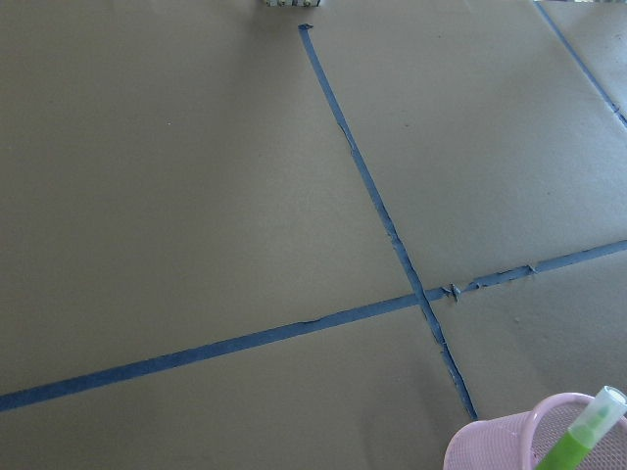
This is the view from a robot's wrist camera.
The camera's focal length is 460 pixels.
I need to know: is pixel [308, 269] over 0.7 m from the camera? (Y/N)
N
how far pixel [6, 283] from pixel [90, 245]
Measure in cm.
6 cm
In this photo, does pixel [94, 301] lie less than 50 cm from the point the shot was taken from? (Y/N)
Y
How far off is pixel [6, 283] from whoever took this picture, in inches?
13 in
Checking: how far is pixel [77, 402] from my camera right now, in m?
0.30 m
